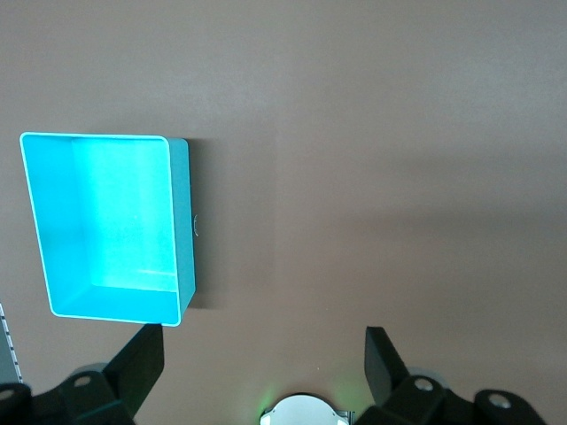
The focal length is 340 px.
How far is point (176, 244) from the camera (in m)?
0.58
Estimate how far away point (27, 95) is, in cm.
60.9
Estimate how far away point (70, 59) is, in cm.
58.6
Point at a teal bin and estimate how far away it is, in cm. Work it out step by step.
Location: (111, 195)
Opposite edges: (104, 135), (112, 320)
Size in the image = √((112 − 104)² + (320 − 135)²) = 185 px
Real size ≈ 33.1 cm
Depth = focal length × real size ÷ size in the image = 340 × 33.1 ÷ 185 = 60.8 cm
